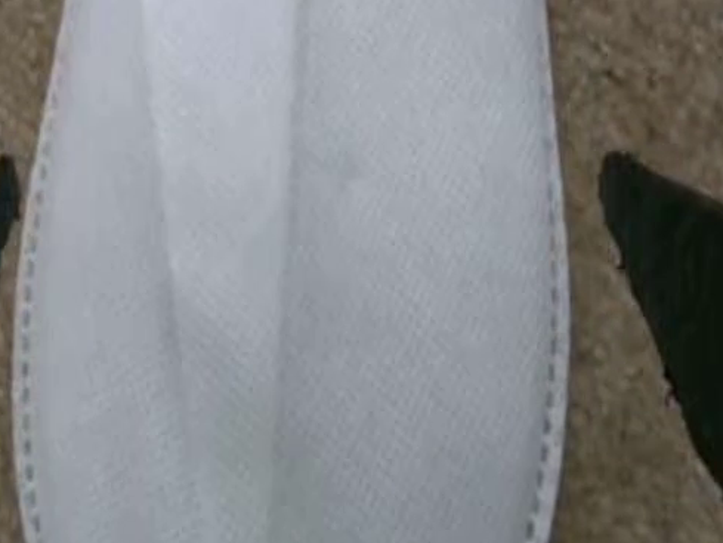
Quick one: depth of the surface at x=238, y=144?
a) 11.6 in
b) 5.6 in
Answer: b)
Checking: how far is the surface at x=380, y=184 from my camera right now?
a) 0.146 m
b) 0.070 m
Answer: a)
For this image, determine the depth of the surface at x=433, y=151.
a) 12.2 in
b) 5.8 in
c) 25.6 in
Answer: b)
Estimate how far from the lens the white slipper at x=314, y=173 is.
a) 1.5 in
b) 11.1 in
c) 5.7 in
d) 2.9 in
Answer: c)
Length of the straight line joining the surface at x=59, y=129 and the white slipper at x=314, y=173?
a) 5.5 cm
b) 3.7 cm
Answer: a)
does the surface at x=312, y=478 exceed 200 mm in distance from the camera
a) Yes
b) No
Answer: b)
